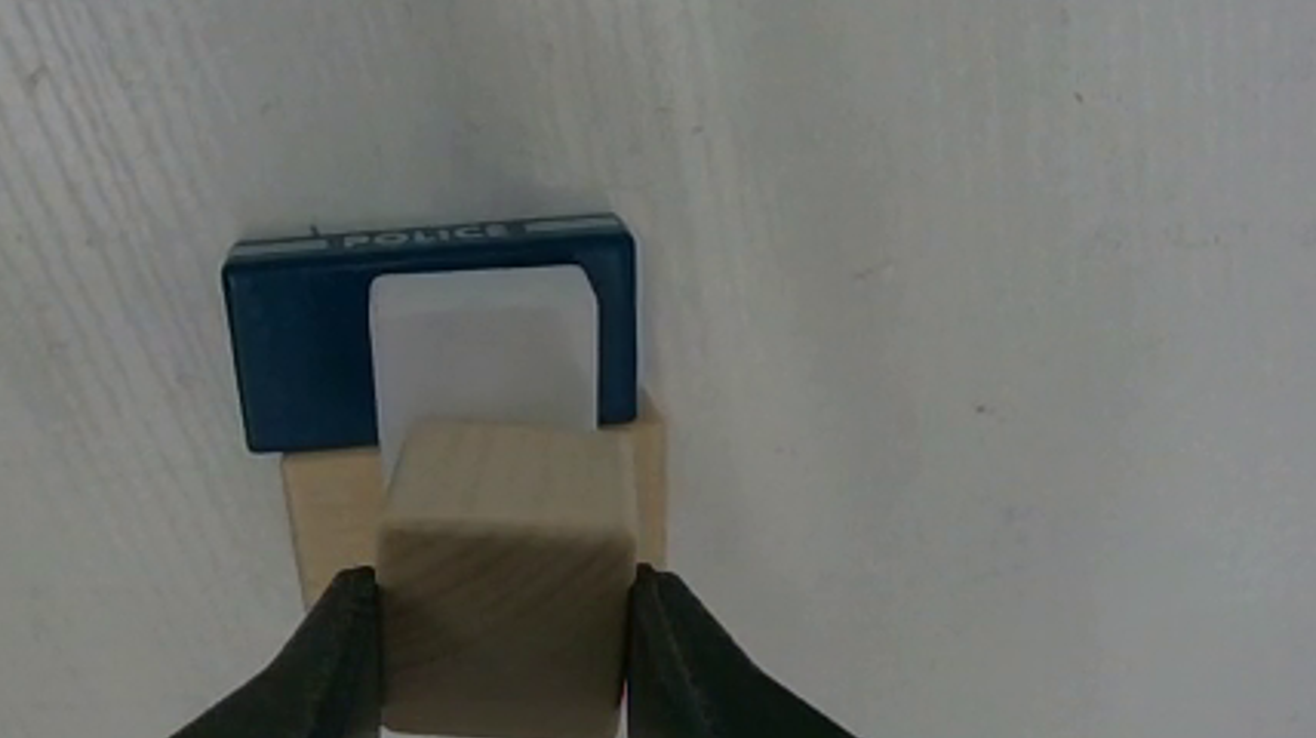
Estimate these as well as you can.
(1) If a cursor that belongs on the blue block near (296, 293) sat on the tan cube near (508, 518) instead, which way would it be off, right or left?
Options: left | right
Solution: right
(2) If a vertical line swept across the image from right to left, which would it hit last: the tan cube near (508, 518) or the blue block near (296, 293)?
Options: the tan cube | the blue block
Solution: the blue block
